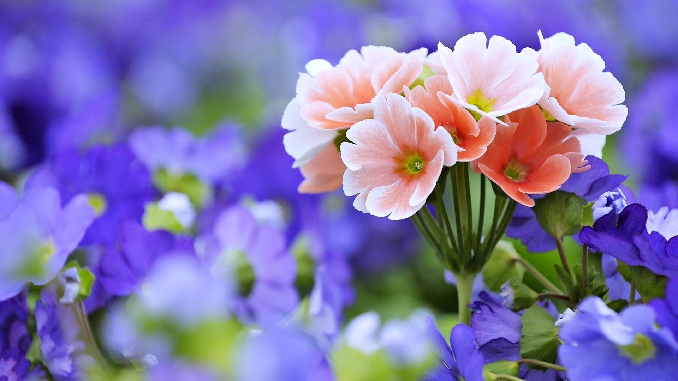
Input: For my lab report, what is the width of the orange-red flower at x=531, y=155? Use a full sentence.
Output: The estimated width of the orange-red flower at x=531, y=155 is 1 inch.
Input: Work out how far the green leaf at x=538, y=335 is from the camera's viewpoint. Use a full sentence.
Output: The camera sees the green leaf at x=538, y=335 at a depth of 10 inches.
Input: What's the bouquet of pink flowers's width? Use a full sentence.
Output: A gripper closing on the bouquet of pink flowers needs an opening of about 4 inches.
Input: Teleop here, how wide is the cluster of green stems so I can set the jaws? Use a full sentence.
Output: In reality, the cluster of green stems is 1 inch wide.
